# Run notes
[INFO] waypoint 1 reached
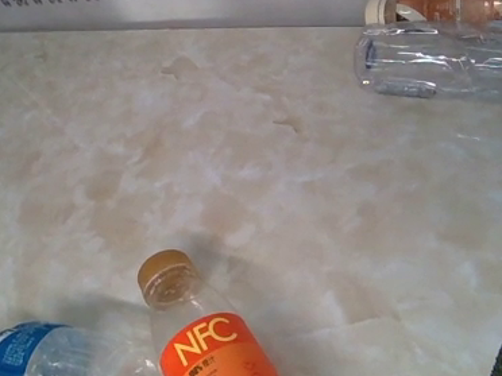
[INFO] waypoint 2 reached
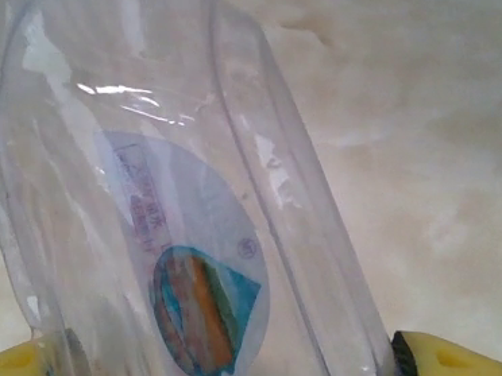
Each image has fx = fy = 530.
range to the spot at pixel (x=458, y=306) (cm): 19.2
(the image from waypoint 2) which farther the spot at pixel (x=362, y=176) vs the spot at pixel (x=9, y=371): spot at pixel (x=362, y=176)
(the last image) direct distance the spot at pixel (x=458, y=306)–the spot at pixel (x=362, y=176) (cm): 6.0
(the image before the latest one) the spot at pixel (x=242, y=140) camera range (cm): 45.1
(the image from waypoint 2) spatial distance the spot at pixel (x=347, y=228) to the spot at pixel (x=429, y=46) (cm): 8.2
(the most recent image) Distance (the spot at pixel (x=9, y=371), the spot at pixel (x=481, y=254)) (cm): 16.5
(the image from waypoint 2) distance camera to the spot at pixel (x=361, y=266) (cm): 20.8
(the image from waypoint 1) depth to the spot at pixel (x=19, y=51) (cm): 66.6
